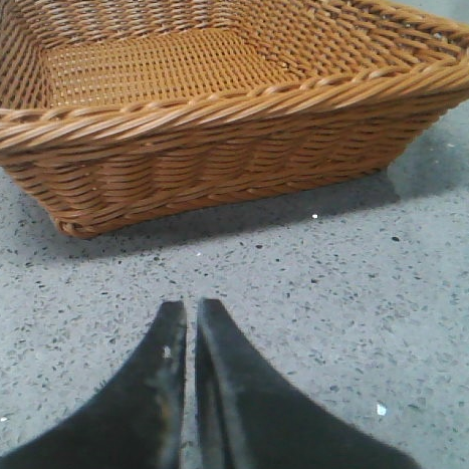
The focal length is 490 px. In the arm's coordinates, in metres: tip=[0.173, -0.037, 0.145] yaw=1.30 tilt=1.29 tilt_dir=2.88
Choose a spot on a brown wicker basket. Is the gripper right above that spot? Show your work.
Brown wicker basket: pixel (207, 109)
Where the gripper would land: (184, 449)
Error right in the image ≈ 0.008 m
Error up in the image ≈ 0.088 m
Image right, in the arm's axes = (cos(yaw), sin(yaw)) = (cos(1.30), sin(1.30)) = (0.267, 0.964)
Image up, in the arm's axes = (-sin(yaw), cos(yaw)) = (-0.964, 0.267)
Move = error right × image right + error up × image up = 0.008 × (0.267, 0.964) + 0.088 × (-0.964, 0.267) = (-0.083, 0.031) m
Target = tip + move = (0.173, -0.037) + (-0.083, 0.031) = (0.090, -0.006) m
Distance to move = √((-0.083)² + 0.031²) = 0.089 m
Lined up (within 0.02 m)? 0.089 ≥ 0.02, so no
